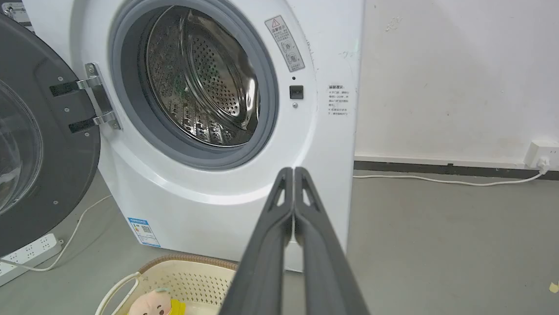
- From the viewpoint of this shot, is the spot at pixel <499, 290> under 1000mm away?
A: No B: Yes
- B: Yes
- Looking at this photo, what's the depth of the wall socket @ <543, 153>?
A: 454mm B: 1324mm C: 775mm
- C: 775mm
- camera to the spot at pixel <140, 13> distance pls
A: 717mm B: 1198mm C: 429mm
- C: 429mm
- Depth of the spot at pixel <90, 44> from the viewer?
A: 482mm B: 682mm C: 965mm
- A: 482mm
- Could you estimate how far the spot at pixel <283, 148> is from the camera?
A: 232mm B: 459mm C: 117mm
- B: 459mm
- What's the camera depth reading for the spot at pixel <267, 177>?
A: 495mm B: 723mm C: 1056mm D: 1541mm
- A: 495mm
